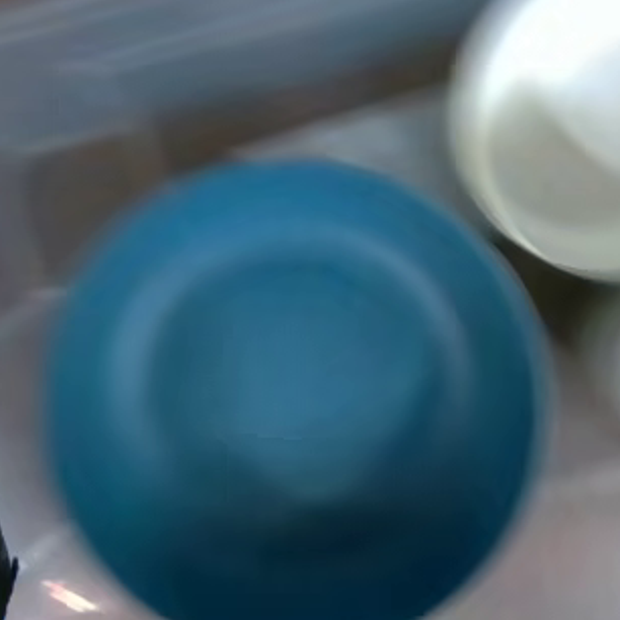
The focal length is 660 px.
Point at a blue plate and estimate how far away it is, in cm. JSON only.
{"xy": [296, 383], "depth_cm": 30.9}
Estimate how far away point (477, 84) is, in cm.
25.0
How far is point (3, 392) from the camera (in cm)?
28.3
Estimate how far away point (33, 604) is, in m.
0.35
